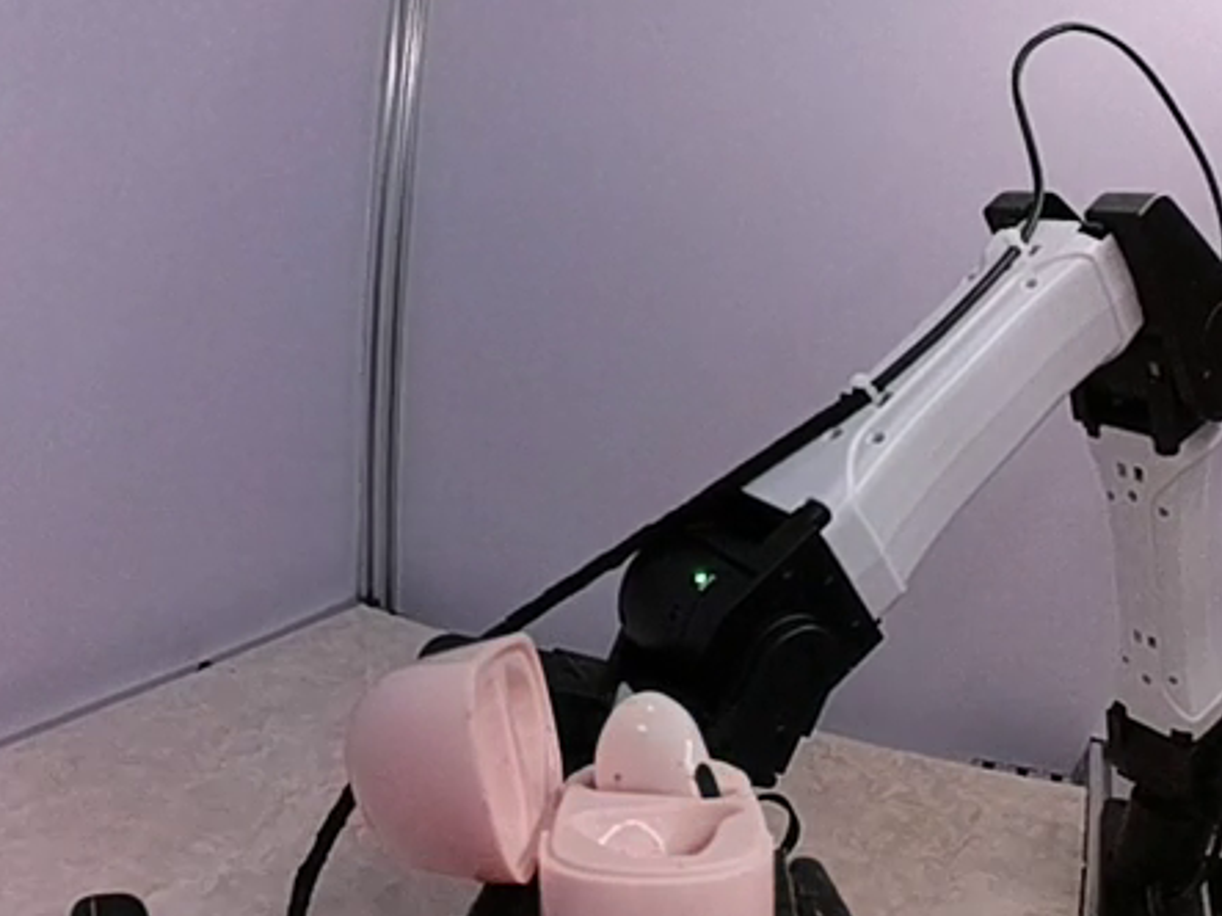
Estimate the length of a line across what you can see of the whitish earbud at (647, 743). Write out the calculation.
True size ≈ 1.1 cm
Edges: (600, 740), (704, 747)
Size in pixels = √((704 − 600)² + (747 − 740)²) = 104 px
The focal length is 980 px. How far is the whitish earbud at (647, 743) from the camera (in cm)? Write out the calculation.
Depth = focal length × true size ÷ size in pixels = 980 × 1.1 ÷ 104 = 10.4 cm
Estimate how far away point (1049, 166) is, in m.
0.71
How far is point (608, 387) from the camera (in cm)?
89.9
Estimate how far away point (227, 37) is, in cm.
73.6
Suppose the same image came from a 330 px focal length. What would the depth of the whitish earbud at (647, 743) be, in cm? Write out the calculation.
Depth = focal length × true size ÷ size in pixels = 330 × 1.1 ÷ 104 = 3.5 cm
